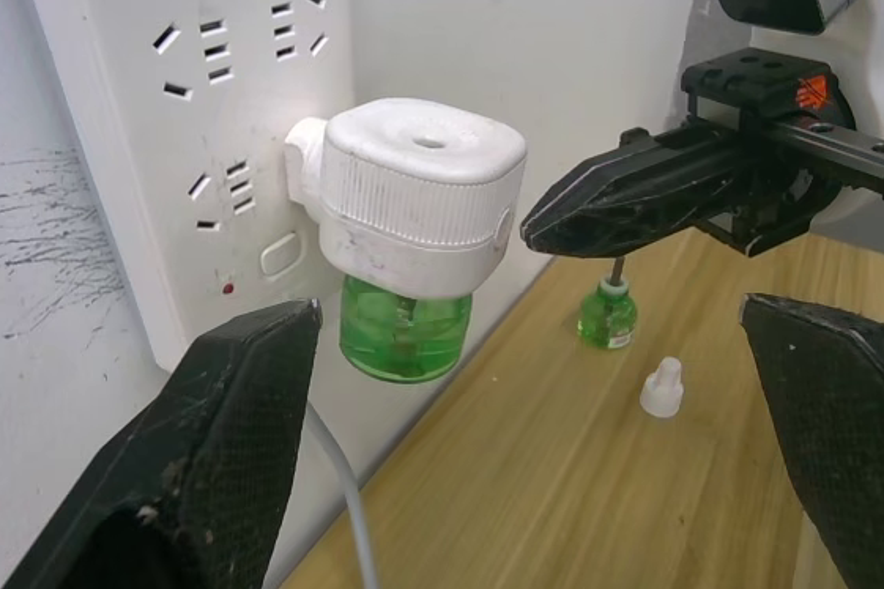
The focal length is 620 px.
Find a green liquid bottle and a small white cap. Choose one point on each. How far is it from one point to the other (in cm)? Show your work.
Green liquid bottle: pixel (401, 337), depth ≈ 18.7 cm
Small white cap: pixel (662, 386), depth ≈ 42.6 cm
Difference in the image plane ≈ 15.9 cm
Depth difference = 42.6 − 18.7 = 23.9 cm
Total distance = √(difference in the image plane² + depth difference²) = √(15.9² + 23.9²) = 28.7 cm
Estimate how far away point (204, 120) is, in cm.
16.6
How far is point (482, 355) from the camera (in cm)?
47.7
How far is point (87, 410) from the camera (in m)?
0.200
